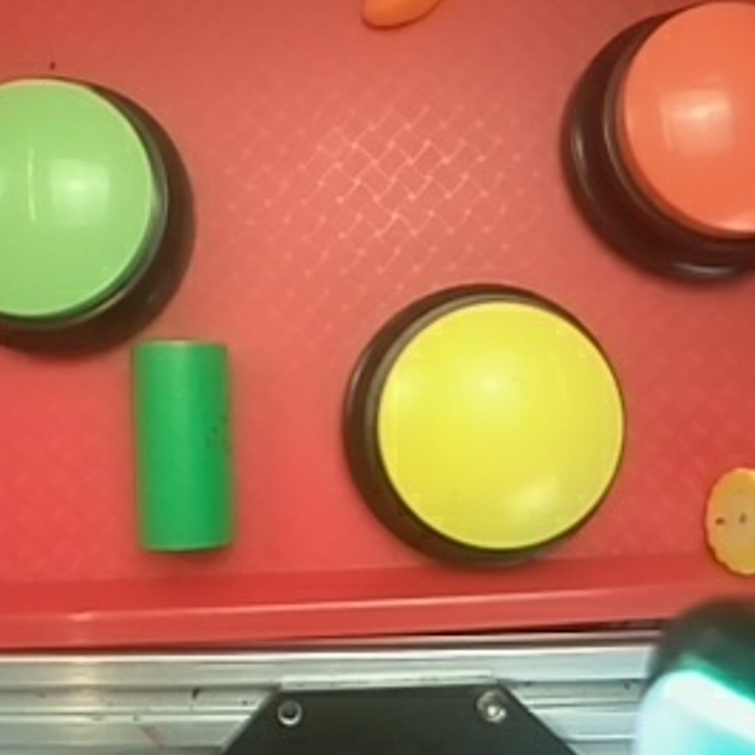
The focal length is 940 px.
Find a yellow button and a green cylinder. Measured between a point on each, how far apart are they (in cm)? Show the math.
Yellow button: at (489, 427), depth ≈ 27.3 cm
Green cylinder: at (185, 444), depth ≈ 28.0 cm
Offset across the image ≈ 8.9 cm
Depth offset = 28.0 − 27.3 = 0.7 cm
Straight-line distance = √(offset across the image² + depth offset²) = √(8.9² + 0.7²) = 8.9 cm
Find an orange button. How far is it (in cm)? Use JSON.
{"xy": [722, 129], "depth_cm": 27.5}
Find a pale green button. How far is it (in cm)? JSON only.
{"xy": [41, 211], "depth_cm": 28.1}
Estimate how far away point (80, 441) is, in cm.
30.0
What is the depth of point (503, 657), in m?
0.293
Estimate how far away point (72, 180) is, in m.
0.281
